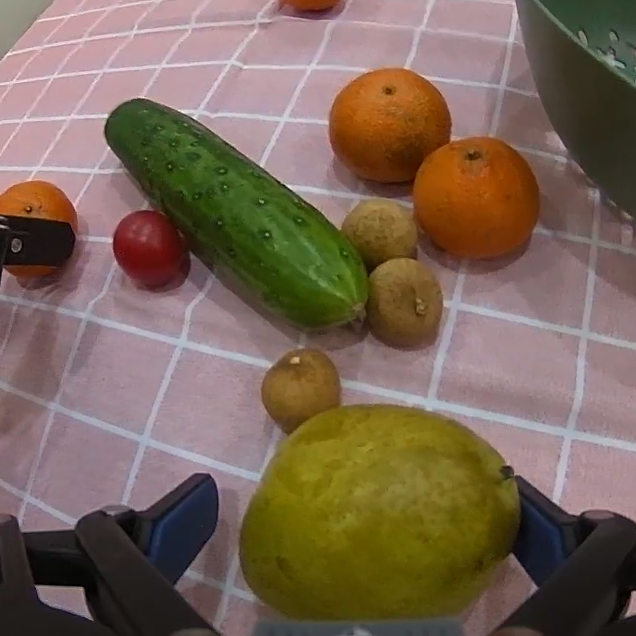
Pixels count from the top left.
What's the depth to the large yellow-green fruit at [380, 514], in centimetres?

The large yellow-green fruit at [380, 514] sits about 9.7 cm away.

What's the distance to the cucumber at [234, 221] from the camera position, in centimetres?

17.2 cm.

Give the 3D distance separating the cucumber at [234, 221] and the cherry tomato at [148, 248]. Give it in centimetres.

The distance is about 4.5 cm.

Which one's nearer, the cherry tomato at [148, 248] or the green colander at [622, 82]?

It's the green colander.

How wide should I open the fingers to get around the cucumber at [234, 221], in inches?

roughly 1.5 in

